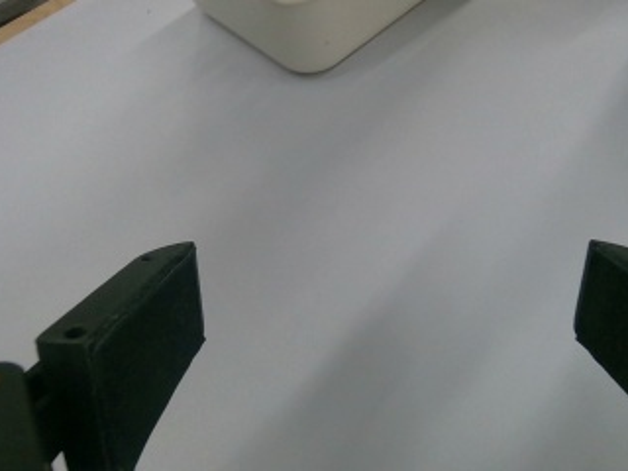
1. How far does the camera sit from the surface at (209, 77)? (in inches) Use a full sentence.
From the viewpoint of this photo, the surface at (209, 77) is 9.9 inches away.
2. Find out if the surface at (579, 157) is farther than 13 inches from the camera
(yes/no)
no
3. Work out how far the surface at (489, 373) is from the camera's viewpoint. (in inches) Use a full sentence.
From where the picture was taken, the surface at (489, 373) is about 5.7 inches away.
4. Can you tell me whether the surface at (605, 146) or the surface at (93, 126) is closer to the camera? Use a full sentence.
Checking the surface at (605, 146) against the surface at (93, 126), the one with less depth is the surface at (605, 146).
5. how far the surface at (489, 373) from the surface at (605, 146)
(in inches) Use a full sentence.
The distance of the surface at (489, 373) from the surface at (605, 146) is about 4.6 inches.
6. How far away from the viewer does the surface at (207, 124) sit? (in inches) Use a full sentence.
Along the camera's viewing axis, the surface at (207, 124) is 9.2 inches out.
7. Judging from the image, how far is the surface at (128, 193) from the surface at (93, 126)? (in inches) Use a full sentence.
Between the surface at (128, 193) and the surface at (93, 126), the distance is 2.4 inches.
